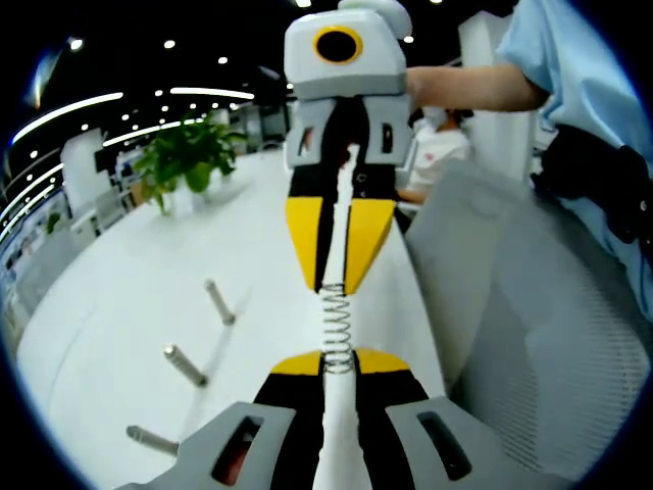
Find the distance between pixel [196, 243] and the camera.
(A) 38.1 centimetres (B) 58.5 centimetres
A
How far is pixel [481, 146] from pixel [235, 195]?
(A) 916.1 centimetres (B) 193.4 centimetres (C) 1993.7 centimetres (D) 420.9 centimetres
B
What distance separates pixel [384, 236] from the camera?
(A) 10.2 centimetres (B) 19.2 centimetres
A
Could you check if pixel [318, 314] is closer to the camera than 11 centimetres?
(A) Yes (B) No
B
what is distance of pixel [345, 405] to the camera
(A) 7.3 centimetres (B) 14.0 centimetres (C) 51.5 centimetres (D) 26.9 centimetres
B
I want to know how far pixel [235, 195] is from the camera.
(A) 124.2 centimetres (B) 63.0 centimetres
B
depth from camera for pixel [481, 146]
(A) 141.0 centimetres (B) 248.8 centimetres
A
